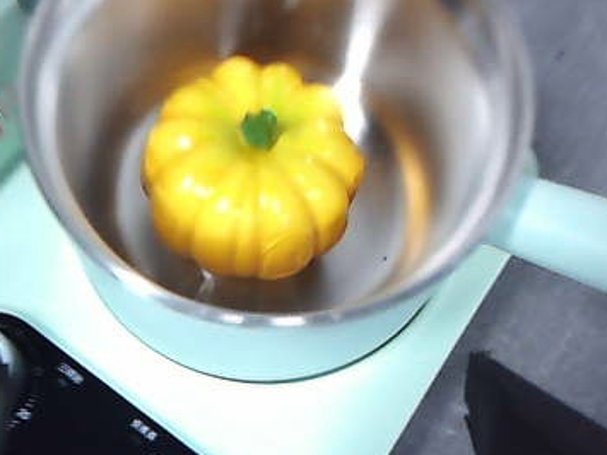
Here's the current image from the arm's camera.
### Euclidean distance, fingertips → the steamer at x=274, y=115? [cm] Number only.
15.0

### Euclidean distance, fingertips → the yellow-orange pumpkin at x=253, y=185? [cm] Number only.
13.9

